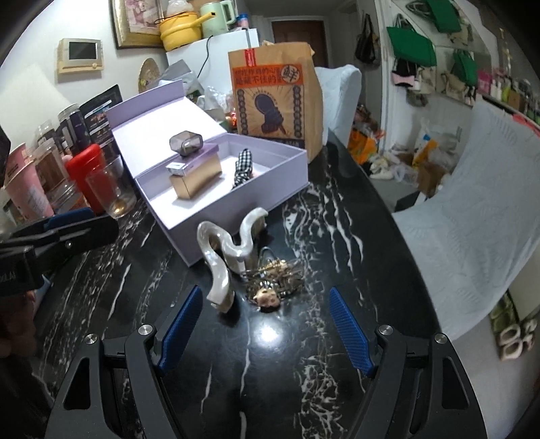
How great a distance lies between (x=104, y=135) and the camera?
372mm

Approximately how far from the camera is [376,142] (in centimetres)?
164.7

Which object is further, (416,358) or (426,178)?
(426,178)

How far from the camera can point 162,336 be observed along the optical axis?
0.218ft

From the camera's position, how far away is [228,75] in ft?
2.813

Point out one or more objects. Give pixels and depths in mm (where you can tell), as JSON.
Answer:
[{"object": "cloth-draped chair", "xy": [473, 203]}, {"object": "red container", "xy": [87, 172]}, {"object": "open lilac box", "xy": [270, 192], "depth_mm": 272}, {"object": "drinking glass", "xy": [111, 188]}, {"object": "brown paper bag", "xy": [276, 94], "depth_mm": 308}, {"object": "checked scrunchie", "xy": [243, 165], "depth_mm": 277}]

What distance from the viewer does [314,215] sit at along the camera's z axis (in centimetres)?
27.0

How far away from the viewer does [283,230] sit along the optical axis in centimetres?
25.7

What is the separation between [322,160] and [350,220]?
182 mm

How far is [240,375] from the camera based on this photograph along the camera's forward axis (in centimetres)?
14.0

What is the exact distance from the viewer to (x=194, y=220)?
0.212 meters

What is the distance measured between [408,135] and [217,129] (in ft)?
6.751

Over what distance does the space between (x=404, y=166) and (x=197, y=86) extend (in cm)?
180.2

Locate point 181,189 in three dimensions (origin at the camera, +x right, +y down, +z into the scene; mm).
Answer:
(-144, -69, 328)

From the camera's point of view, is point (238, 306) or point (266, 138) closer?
point (238, 306)

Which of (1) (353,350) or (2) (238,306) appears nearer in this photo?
(1) (353,350)

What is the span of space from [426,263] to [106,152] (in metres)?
0.918

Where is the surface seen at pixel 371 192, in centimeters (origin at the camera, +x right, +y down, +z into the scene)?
(16.5, -6.0, 29.3)
